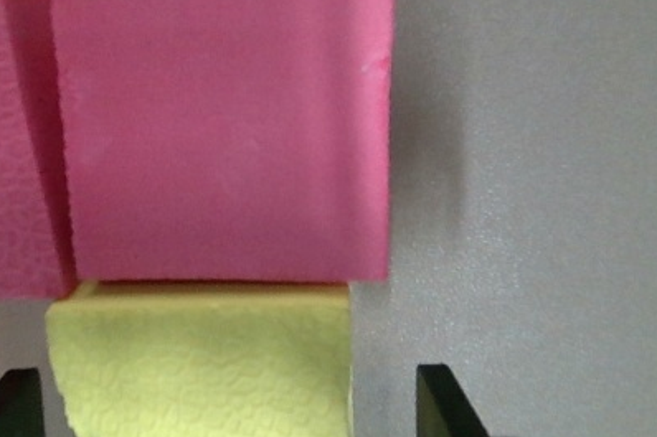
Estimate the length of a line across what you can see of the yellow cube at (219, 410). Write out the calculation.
Actual size ≈ 5.5 cm
Edges: (65, 410), (350, 410)
Size in the image = 350 - 65 = 285 px
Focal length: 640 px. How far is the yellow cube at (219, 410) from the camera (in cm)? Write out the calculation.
Depth = focal length * actual size / size in the image = 640 * 5.5 / 285 = 12.4 cm
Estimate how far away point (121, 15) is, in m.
0.110
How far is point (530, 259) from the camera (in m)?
0.175
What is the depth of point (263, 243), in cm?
11.6
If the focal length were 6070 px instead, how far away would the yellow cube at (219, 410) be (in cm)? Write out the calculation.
Depth = focal length * actual size / size in the image = 6070 * 5.5 / 285 = 117.1 cm
